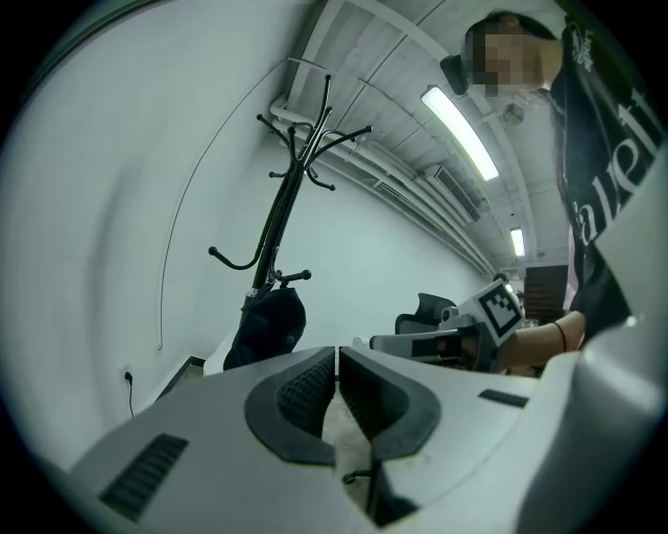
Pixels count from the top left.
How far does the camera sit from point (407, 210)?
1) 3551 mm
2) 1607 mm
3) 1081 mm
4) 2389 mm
4
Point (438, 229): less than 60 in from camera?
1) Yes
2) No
2
